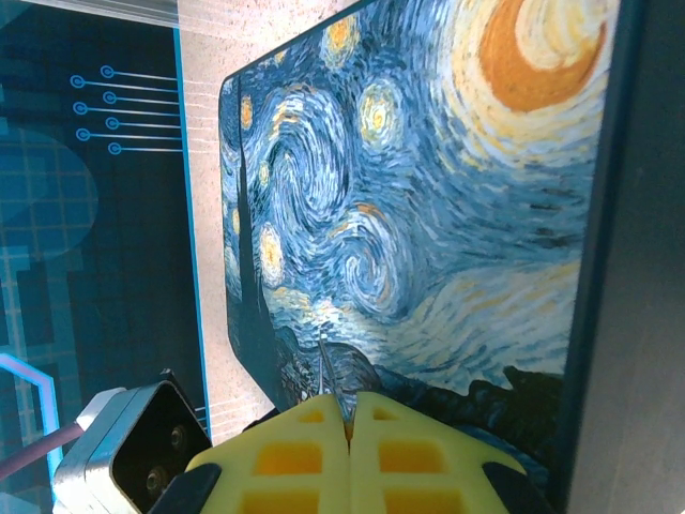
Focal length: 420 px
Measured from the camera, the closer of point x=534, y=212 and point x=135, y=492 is point x=534, y=212.
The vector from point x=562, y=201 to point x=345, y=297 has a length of 6.3 centimetres.
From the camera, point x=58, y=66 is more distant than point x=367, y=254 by 48.0 centimetres.
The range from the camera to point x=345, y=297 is 10.9 centimetres.
